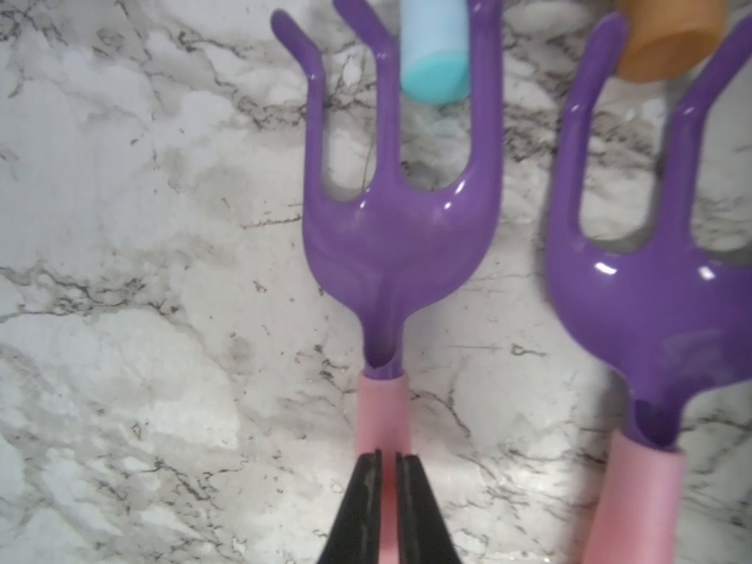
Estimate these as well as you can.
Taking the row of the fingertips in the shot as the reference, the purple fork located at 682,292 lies above it.
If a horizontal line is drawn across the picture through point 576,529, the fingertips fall above it.
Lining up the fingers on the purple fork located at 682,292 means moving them 0.088 m right and 0.045 m up.
